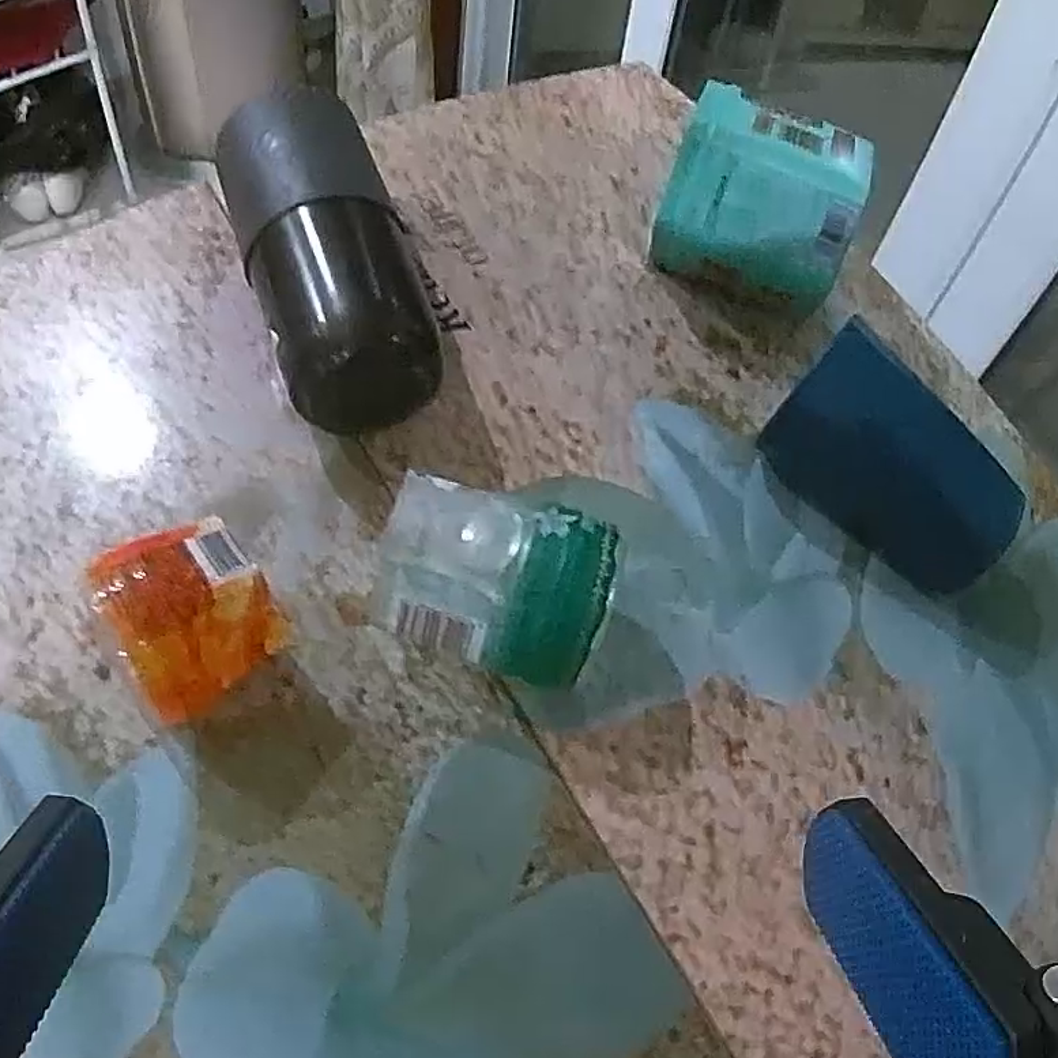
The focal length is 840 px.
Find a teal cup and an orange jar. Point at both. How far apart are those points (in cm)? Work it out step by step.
Teal cup: at (757, 214), depth ≈ 34.5 cm
Orange jar: at (187, 616), depth ≈ 25.9 cm
Gap across the image ≈ 28.6 cm
Depth gap = 34.5 - 25.9 = 8.6 cm
Distance = √(gap across the image² + depth gap²) = √(28.6² + 8.6²) = 29.9 cm
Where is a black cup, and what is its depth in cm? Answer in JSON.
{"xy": [328, 275], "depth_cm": 31.7}
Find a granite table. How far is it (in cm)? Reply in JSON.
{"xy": [10, 424], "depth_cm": 35.9}
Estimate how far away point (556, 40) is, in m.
1.571
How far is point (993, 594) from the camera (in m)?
0.346
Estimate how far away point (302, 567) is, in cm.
33.4
